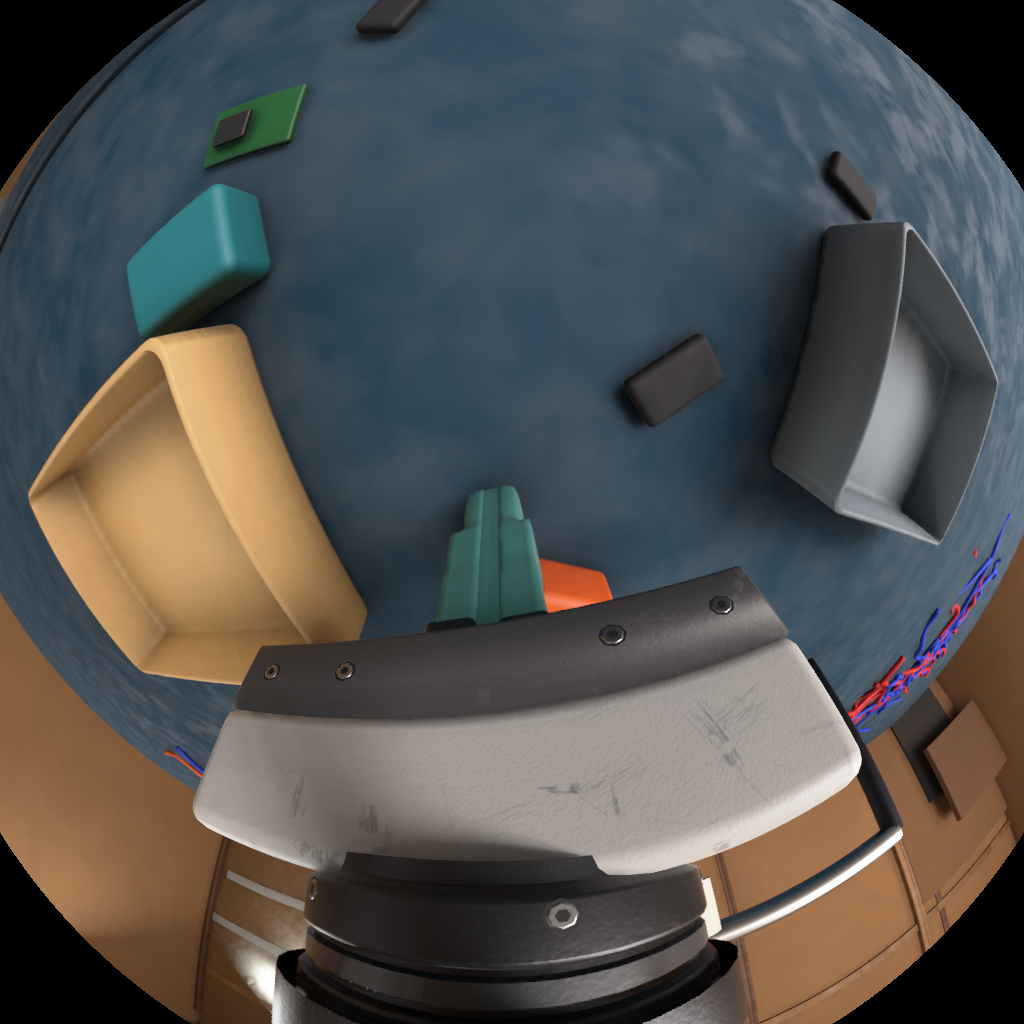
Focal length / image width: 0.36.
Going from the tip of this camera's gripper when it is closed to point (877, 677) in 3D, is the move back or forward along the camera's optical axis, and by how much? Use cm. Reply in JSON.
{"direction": "forward", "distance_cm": 18.7}

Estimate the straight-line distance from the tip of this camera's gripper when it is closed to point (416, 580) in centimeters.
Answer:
5.7

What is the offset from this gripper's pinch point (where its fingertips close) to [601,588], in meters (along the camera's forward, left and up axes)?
(0.005, -0.047, -0.036)

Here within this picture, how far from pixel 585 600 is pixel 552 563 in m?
0.024

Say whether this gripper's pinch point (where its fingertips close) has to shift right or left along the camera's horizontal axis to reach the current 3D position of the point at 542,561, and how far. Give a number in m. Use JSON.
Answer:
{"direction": "right", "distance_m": 0.020}

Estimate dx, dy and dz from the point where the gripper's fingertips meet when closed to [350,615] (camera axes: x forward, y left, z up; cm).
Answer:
(0.5, 7.1, -5.1)

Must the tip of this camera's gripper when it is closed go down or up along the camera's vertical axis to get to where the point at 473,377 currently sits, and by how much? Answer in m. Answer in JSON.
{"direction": "up", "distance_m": 0.048}

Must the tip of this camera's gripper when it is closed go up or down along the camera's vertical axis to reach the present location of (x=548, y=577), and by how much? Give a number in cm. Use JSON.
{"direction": "down", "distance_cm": 2.9}

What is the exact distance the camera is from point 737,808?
2.7 cm

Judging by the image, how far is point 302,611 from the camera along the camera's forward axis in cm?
12.3

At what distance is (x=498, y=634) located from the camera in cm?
6.3

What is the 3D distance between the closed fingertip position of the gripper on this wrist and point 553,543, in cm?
3.2

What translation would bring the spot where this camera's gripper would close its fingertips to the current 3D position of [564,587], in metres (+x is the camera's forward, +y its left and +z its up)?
(-0.003, -0.029, -0.033)

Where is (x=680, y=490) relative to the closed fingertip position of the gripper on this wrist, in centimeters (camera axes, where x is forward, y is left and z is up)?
(0.1, -8.3, 0.8)

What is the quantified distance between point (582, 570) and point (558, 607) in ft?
0.092

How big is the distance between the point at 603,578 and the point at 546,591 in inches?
1.41

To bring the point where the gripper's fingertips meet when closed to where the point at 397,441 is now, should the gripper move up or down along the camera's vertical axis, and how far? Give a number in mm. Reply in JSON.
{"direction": "up", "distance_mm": 27}

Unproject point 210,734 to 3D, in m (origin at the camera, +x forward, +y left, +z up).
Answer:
(0.310, 0.414, -0.306)

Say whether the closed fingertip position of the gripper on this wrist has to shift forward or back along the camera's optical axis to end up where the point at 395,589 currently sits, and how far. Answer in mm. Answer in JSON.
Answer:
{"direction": "forward", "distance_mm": 22}

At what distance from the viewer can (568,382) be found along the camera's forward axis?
129 mm
